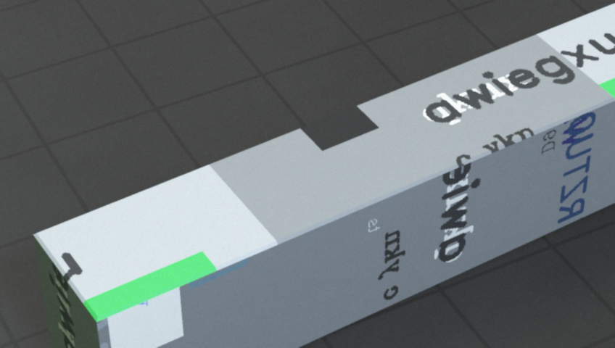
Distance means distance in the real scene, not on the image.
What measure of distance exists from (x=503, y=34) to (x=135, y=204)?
18.4cm

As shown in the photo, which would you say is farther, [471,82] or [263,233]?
[471,82]

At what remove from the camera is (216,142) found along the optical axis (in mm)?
541

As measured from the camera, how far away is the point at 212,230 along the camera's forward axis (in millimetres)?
444

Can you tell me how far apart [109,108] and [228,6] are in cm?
6.9

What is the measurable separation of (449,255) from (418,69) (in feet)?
0.339

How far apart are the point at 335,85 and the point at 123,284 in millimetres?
157

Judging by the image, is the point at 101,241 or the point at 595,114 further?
the point at 595,114

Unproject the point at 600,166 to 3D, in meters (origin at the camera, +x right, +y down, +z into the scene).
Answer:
(0.088, -0.002, 0.500)

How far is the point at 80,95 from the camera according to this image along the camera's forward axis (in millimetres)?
561

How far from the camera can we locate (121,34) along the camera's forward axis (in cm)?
58.7

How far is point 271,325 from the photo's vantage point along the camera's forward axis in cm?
45.8

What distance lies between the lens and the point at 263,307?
452 mm

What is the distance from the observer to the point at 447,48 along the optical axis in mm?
578

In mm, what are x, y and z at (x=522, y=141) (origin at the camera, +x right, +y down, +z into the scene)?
(61, -9, 473)

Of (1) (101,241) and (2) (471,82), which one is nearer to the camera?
(1) (101,241)

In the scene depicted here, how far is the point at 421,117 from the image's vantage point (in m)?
0.479

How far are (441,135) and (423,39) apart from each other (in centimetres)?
11.5

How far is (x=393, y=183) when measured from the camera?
457 mm

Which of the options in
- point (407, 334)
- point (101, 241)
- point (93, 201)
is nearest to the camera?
point (101, 241)

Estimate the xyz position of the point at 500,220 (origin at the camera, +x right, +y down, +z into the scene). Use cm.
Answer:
(5.6, 1.3, 48.8)

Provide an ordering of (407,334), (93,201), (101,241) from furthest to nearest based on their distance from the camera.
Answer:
(93,201), (407,334), (101,241)

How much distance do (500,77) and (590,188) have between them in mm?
45
